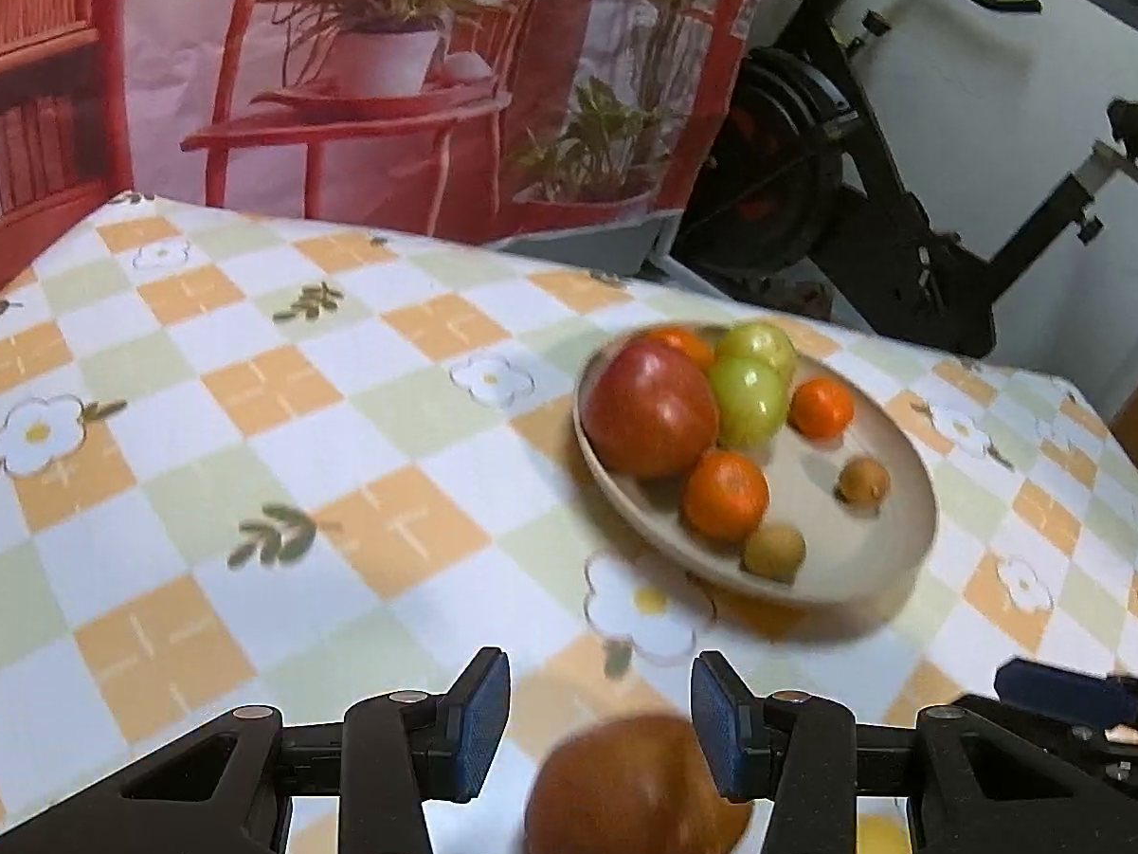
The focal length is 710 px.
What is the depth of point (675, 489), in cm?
33.0
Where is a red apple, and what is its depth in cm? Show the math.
Location: (648, 411)
Edge pixels: (601, 460), (697, 368)
Size in pixels = sqrt((697 - 601)^2 + (460 - 368)^2) = 133 px
True size: about 5.9 cm
Distance from the camera = focal length * true size / size in pixels = 710 * 5.9 / 133 = 31.5 cm
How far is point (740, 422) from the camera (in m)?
0.335
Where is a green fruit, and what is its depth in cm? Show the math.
Location: (749, 390)
Edge pixels: (743, 358), (758, 444)
Size in pixels = sqrt((758 - 743)^2 + (444 - 358)^2) = 87 px
True size: about 4.4 cm
Distance from the camera = focal length * true size / size in pixels = 710 * 4.4 / 87 = 35.9 cm
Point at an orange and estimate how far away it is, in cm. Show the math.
Location: (722, 493)
Edge pixels: (704, 534), (746, 458)
Size in pixels = sqrt((746 - 704)^2 + (534 - 458)^2) = 87 px
True size: about 3.8 cm
Distance from the camera = focal length * true size / size in pixels = 710 * 3.8 / 87 = 31.0 cm
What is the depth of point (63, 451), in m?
0.258
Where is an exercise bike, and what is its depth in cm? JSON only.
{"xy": [769, 202], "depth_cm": 128.6}
